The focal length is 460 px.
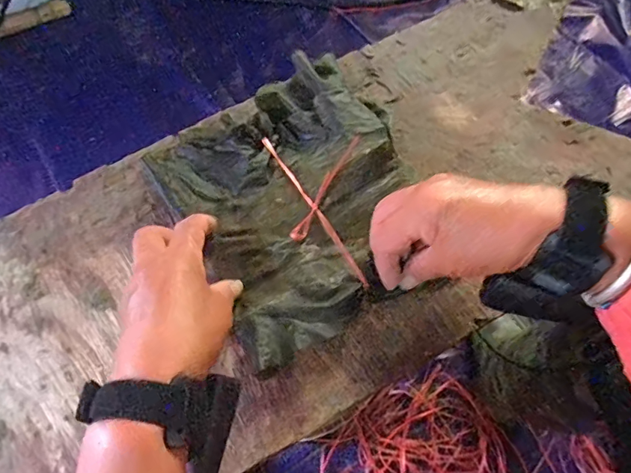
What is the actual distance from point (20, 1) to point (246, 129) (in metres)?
1.00

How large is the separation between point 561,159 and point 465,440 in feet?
1.49

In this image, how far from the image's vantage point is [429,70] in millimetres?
478

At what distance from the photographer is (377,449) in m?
0.68

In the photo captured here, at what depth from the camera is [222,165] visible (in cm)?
40.5

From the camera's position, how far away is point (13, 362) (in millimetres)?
354

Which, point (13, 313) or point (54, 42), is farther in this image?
point (54, 42)

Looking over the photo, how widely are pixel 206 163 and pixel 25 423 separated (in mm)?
248

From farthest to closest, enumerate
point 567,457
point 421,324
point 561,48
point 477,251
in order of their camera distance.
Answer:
1. point 561,48
2. point 567,457
3. point 421,324
4. point 477,251

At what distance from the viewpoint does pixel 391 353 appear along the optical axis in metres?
0.36

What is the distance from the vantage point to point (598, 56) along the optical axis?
3.251 ft

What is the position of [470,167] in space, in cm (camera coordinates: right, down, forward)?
(14.1, -6.3, 42.9)

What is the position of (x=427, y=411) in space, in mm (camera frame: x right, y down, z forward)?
(167, 263, 706)

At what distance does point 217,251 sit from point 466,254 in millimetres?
189

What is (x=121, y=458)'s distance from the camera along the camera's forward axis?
229mm

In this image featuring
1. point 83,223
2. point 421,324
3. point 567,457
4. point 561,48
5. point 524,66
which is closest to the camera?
point 421,324

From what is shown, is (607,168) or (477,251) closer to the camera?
(477,251)

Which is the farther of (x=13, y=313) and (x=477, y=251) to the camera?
(x=13, y=313)

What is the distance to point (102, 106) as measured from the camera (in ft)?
3.26

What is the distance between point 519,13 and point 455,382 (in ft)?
1.69

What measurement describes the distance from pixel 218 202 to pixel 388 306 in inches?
6.46

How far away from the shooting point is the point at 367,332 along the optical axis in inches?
14.31

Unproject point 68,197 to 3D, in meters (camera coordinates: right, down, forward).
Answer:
(-0.227, -0.035, 0.414)
